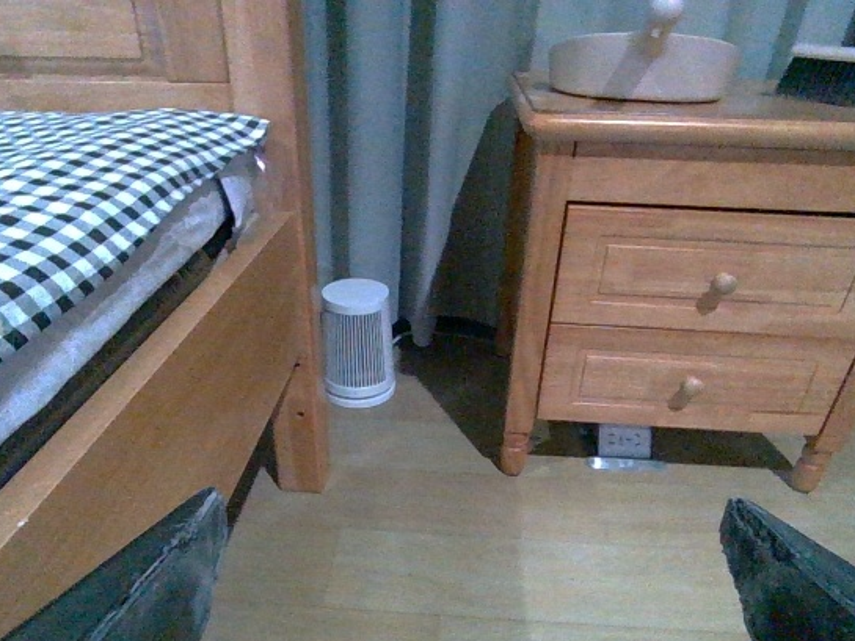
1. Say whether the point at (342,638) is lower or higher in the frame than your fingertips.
lower
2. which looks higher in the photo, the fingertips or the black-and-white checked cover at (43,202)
the black-and-white checked cover at (43,202)
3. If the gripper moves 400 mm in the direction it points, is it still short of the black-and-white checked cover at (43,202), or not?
no
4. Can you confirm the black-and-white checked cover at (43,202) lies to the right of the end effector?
no
